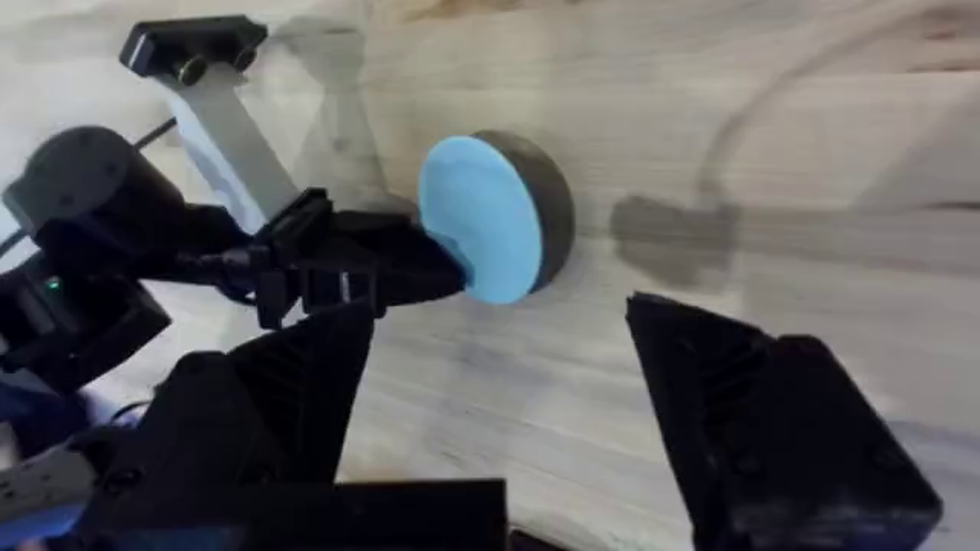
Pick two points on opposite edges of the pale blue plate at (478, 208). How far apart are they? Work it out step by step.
True size ≈ 11.3 cm
Edge pixels: (435, 146), (531, 289)
Size in pixels = √((531 - 435)² + (289 - 146)²) = 172 px
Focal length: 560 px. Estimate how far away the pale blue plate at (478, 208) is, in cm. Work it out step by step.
Distance = focal length × true size / size in pixels = 560 × 11.3 / 172 = 36.8 cm
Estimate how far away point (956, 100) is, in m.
0.248
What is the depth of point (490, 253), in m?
0.369
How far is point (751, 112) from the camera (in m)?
0.290
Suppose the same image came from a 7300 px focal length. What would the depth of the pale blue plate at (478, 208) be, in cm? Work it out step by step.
Distance = focal length × true size / size in pixels = 7300 × 11.3 / 172 = 479.6 cm
